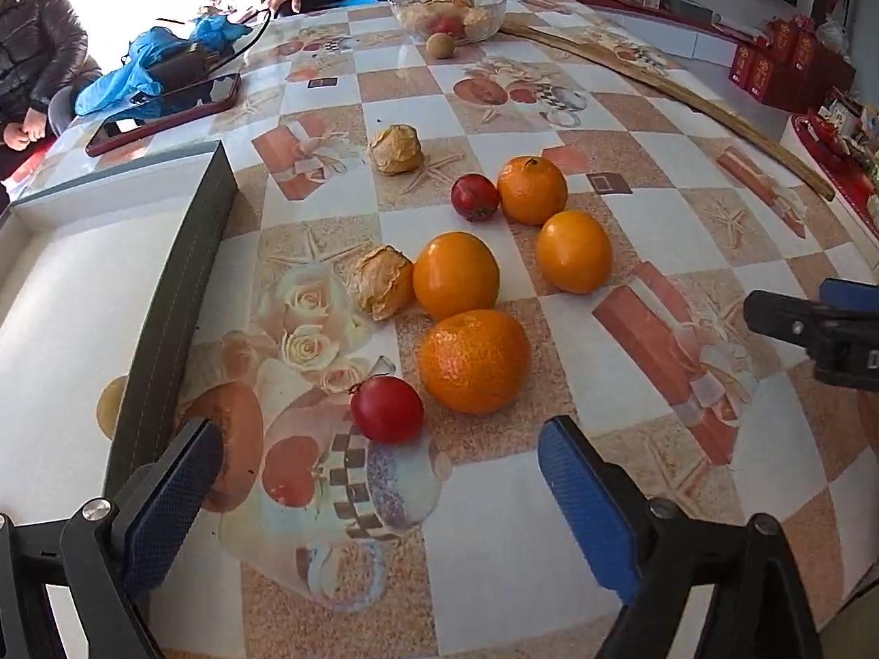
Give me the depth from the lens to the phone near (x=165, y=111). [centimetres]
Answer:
roughly 32.7 centimetres
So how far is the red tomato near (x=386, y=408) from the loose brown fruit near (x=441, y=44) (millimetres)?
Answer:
roughly 337 millimetres
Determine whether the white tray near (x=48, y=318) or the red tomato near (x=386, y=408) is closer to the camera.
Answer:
the red tomato
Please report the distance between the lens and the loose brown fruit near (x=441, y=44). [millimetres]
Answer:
roughly 325 millimetres
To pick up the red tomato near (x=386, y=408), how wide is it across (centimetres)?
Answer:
roughly 2.4 centimetres
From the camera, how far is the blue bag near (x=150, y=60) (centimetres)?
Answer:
roughly 35.1 centimetres
